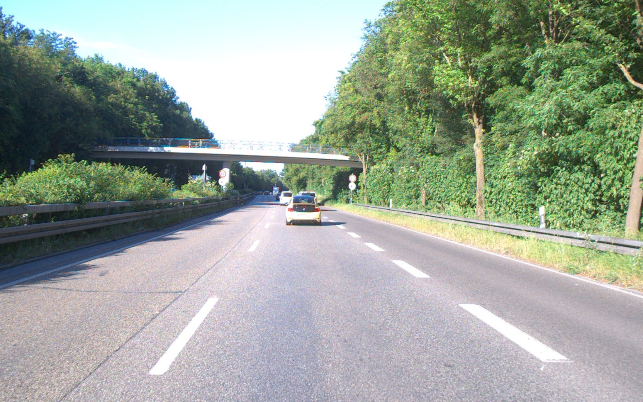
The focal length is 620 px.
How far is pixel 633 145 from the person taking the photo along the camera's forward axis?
1692 cm

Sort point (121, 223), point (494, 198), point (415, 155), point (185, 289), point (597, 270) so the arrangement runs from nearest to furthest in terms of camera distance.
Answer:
point (185, 289), point (597, 270), point (121, 223), point (494, 198), point (415, 155)

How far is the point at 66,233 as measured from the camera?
16.5m

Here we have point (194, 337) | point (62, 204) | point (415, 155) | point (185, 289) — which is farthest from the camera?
point (415, 155)

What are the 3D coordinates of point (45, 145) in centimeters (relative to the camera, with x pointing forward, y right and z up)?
(5765, -2554, 492)

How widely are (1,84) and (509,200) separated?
1484 inches

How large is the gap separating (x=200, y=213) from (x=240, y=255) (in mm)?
25098

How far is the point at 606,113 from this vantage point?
17748 millimetres

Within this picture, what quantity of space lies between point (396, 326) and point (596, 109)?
43.1 ft

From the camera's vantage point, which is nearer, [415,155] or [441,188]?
[441,188]

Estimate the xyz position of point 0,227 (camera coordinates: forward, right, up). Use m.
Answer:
(13.19, -6.79, -0.53)

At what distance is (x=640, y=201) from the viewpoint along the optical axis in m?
16.3

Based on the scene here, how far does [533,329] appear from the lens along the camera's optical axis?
7.46 meters

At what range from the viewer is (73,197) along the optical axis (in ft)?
57.9

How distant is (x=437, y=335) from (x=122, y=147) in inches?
3049

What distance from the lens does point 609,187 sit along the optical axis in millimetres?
18242

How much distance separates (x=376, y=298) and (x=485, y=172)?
67.1ft

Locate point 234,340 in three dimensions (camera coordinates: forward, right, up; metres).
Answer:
(6.70, -0.93, -1.43)

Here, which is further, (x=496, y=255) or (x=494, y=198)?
(x=494, y=198)

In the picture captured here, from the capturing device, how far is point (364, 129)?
7175 cm

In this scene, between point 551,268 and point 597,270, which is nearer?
point 597,270

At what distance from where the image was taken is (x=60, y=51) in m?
63.9

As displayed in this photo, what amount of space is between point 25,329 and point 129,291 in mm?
2739
